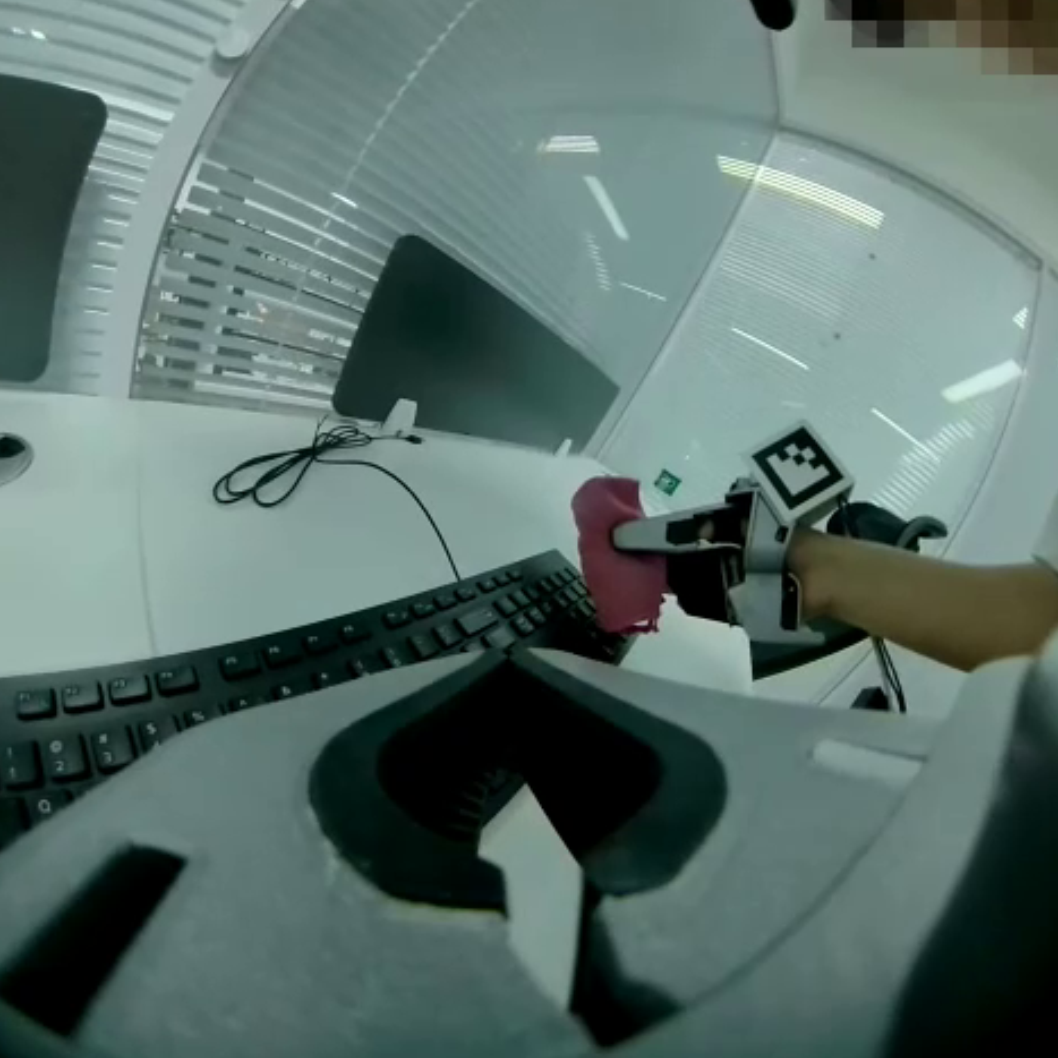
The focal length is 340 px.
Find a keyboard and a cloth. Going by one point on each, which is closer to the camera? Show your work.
Keyboard: at (282, 671), depth ≈ 12.7 cm
Cloth: at (606, 549), depth ≈ 30.0 cm
Compare the depths: 12.7 < 30.0
Answer: keyboard
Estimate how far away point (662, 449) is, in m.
1.107
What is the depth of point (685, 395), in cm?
105.9
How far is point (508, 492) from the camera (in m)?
0.506
